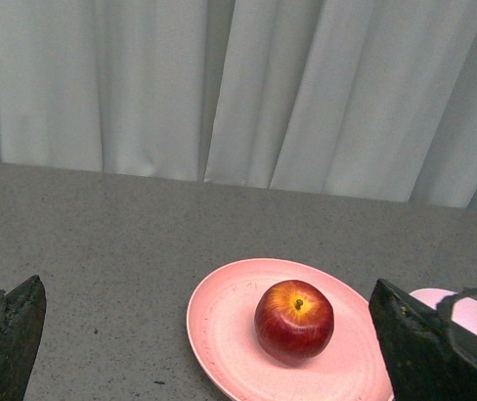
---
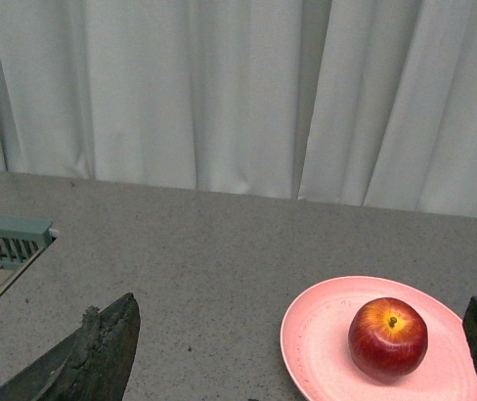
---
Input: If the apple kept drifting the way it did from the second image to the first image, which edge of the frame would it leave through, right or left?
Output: Left.
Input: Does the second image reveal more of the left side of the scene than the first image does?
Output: Yes.
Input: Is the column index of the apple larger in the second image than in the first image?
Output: Yes.
